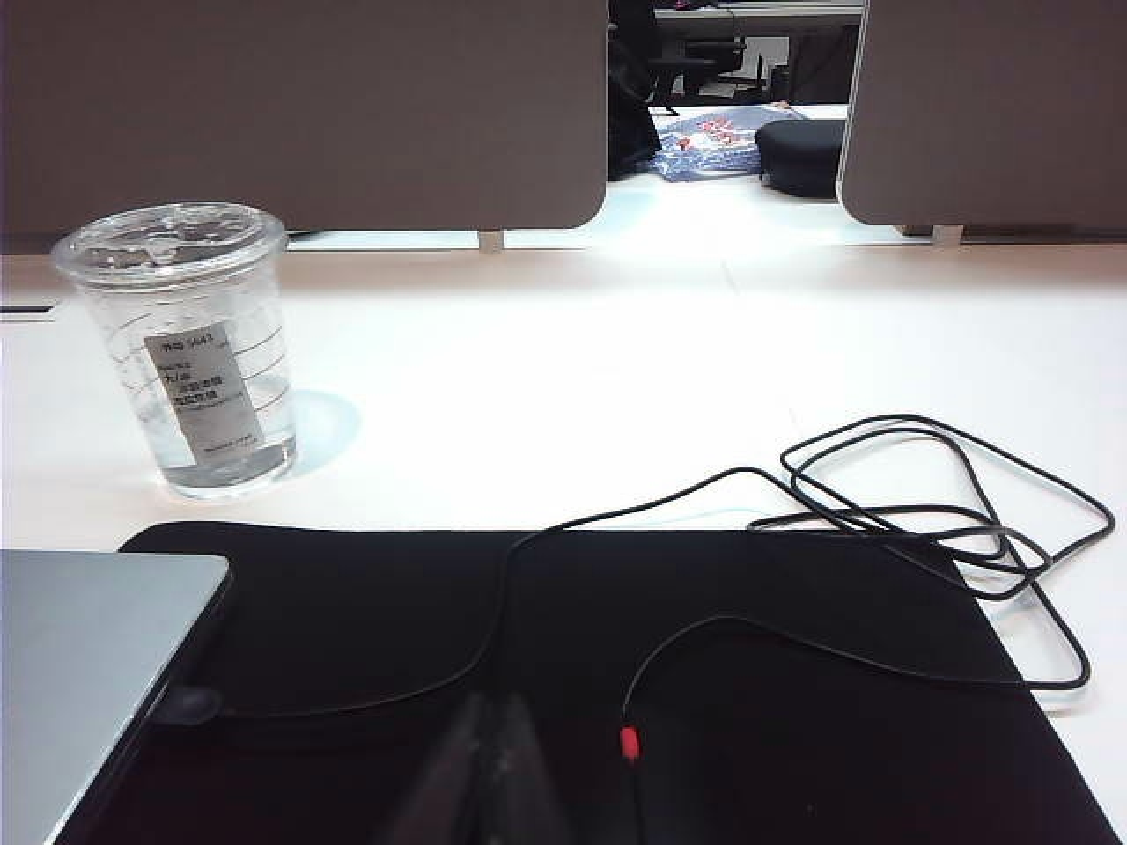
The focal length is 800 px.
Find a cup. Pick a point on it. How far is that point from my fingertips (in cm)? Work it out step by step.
Where the fingertips would meet: pixel (498, 731), depth ≈ 9.6 cm
Cup: pixel (178, 280), depth ≈ 32.8 cm
Ahead = object depth - fingertip depth = 32.8 - 9.6 = 23.2 cm
Right of the fingertips ≈ -15.2 cm
Down from the fingertips ≈ -9.4 cm
Distance = √(ahead² + right² + down²) = √(23.2² + (-15.2)² + (-9.4)²) = 29.3 cm
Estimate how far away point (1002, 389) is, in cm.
47.5
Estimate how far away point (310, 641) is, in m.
0.297
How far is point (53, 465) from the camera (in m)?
0.419
